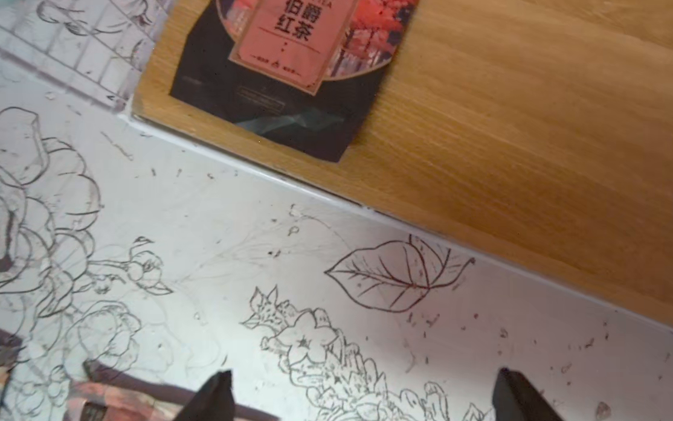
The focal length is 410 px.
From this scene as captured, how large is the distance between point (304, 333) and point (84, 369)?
0.288ft

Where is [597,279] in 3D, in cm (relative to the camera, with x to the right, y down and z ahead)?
(9.3, 2.2, 14.2)

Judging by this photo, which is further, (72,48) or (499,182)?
(72,48)

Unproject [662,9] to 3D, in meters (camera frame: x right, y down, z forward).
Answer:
(0.130, -0.075, 0.147)

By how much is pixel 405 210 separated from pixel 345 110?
41mm

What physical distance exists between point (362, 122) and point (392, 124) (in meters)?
0.01

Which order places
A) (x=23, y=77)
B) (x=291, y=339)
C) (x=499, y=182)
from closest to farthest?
(x=499, y=182) < (x=291, y=339) < (x=23, y=77)

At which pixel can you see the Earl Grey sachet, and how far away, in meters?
(295, 24), 0.156 meters

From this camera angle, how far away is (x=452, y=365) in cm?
16.0

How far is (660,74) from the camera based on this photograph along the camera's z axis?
0.14 metres

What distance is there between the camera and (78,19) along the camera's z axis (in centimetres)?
18.8

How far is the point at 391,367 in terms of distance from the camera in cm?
16.2

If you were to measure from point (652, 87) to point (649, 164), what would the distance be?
2.9 cm

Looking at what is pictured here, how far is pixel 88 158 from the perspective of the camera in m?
0.18

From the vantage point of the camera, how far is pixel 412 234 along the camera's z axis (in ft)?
0.54

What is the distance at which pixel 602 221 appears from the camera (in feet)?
0.47

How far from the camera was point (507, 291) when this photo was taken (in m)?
0.16

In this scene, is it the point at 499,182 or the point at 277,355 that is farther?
the point at 277,355
